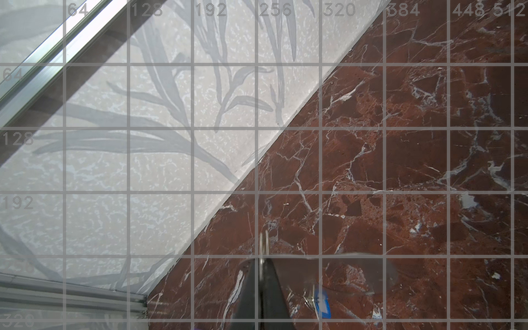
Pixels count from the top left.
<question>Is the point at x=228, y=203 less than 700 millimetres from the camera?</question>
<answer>Yes.</answer>
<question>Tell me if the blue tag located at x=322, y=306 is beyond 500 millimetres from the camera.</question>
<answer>No.</answer>
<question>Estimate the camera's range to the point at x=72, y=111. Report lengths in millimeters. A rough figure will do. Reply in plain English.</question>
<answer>The range from the camera to the point at x=72, y=111 is 314 millimetres.</answer>
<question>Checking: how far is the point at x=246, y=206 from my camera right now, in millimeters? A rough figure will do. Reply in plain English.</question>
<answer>The camera sees the point at x=246, y=206 at a depth of 440 millimetres.</answer>
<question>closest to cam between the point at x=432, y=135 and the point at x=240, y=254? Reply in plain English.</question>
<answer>Between the point at x=432, y=135 and the point at x=240, y=254, the lens is nearest to the point at x=432, y=135.</answer>
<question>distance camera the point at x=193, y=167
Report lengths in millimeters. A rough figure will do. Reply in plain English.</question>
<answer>The distance between the lens and the point at x=193, y=167 is 459 millimetres.</answer>
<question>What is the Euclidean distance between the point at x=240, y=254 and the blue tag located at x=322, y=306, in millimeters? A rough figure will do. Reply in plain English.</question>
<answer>The point at x=240, y=254 and the blue tag located at x=322, y=306 sit about 178 millimetres from each other.</answer>
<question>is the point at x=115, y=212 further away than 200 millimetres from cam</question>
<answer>Yes.</answer>
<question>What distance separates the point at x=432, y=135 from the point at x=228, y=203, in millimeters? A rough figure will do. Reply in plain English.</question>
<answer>The direct distance between the point at x=432, y=135 and the point at x=228, y=203 works out to 427 millimetres.</answer>
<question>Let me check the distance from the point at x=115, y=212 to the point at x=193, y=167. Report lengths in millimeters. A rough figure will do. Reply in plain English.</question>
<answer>Straight-line distance, the point at x=115, y=212 to the point at x=193, y=167: 183 millimetres.</answer>
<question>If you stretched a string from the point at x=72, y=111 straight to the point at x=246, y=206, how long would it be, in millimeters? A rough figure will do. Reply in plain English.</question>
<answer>The estimated distance from the point at x=246, y=206 to the point at x=72, y=111 is 357 millimetres.</answer>
